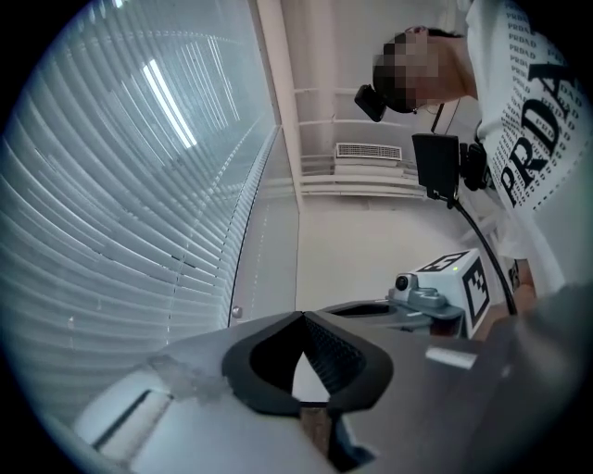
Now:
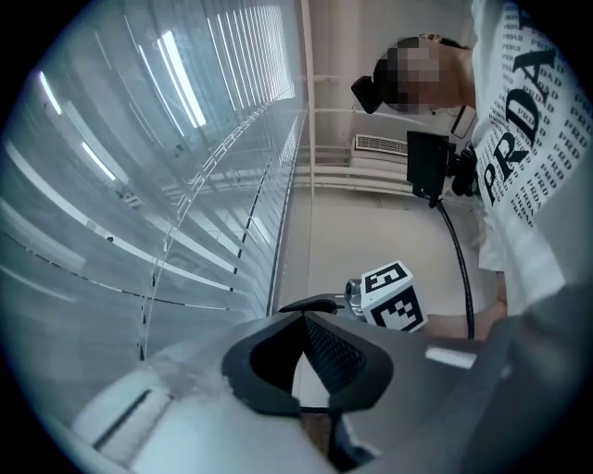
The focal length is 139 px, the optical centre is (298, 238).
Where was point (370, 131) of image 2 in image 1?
[352, 138]
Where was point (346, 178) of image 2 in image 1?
[332, 185]
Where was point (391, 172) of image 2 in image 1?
[375, 176]
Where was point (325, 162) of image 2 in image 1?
[313, 171]
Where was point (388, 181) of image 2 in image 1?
[373, 185]
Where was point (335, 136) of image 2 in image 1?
[319, 146]
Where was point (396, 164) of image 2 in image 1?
[379, 167]
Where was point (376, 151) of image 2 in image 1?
[358, 157]
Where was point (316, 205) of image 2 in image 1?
[305, 212]
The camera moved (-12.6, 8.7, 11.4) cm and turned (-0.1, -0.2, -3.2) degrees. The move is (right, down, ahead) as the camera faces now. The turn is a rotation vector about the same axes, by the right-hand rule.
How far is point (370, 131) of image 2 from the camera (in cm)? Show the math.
Same point in image 1: (352, 138)
Lens distortion: too large to triangulate
Estimated depth ≈ 142.3 cm
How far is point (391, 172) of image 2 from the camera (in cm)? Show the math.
Same point in image 1: (375, 176)
Lens distortion: too large to triangulate
Estimated depth ≈ 152.3 cm
